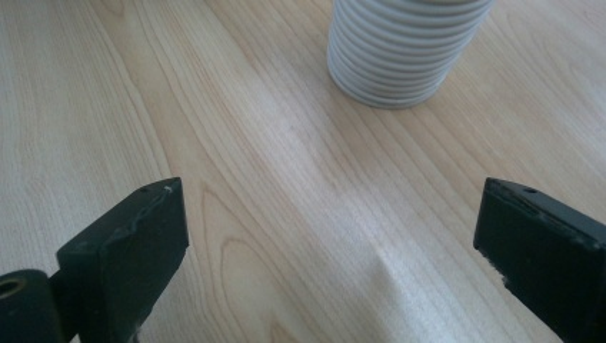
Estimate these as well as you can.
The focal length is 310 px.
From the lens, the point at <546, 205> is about 7.3cm away.
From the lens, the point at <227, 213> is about 15.0cm away.
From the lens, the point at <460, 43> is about 14.5cm away.
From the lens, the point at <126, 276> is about 6.4cm away.
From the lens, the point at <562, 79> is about 19.0cm away.
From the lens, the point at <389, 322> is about 13.2cm away.
